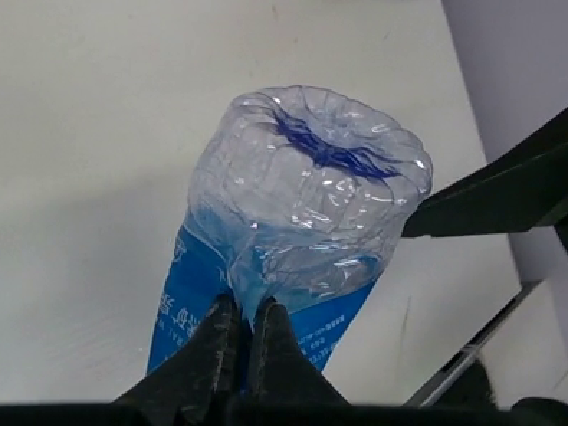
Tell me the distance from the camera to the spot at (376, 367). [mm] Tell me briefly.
It's about 503 mm away.
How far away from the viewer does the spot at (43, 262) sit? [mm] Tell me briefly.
Around 325 mm.
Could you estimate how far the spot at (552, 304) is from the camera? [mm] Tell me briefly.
It's roughly 727 mm from the lens.
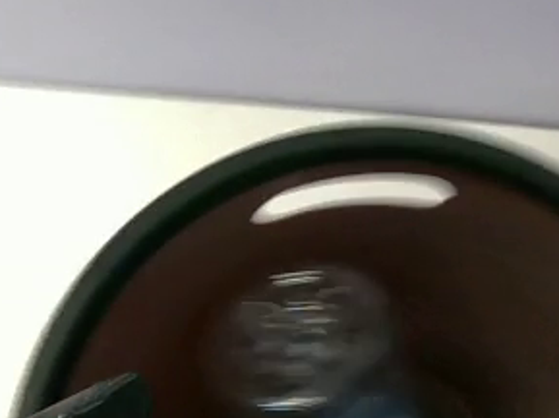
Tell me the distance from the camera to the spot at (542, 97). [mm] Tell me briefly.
It's about 463 mm away.
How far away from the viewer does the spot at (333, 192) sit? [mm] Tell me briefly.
Around 237 mm.
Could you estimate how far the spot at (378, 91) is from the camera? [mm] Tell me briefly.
It's roughly 489 mm from the lens.
